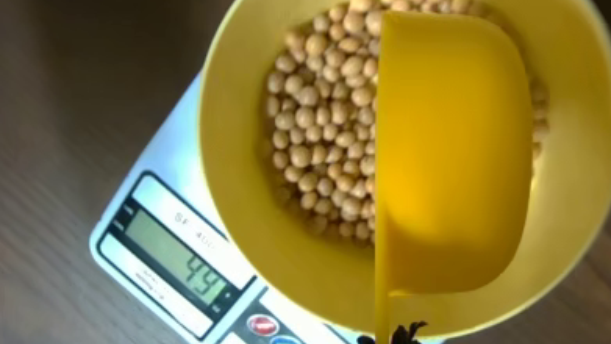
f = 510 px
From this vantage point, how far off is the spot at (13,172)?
Approximately 0.275 m.

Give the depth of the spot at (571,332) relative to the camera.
Approximately 0.214 m.

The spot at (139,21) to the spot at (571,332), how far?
Approximately 0.242 m.

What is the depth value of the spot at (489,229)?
Approximately 0.096 m.

